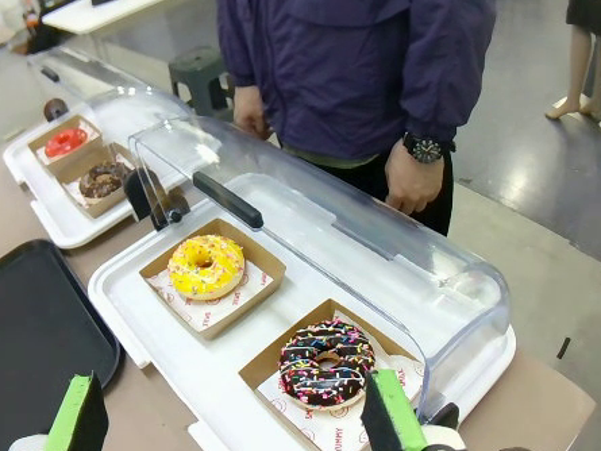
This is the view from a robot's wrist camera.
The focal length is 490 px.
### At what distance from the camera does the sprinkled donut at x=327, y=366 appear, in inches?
About 17.8in.

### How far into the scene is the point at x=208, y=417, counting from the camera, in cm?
Around 45.9cm.

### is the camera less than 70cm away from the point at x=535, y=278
nope

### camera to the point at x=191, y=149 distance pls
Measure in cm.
It's roughly 57.6cm from the lens.

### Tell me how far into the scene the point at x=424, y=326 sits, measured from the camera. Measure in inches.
13.4in, roughly.

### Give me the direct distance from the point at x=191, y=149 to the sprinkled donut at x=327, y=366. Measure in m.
0.302m or so.

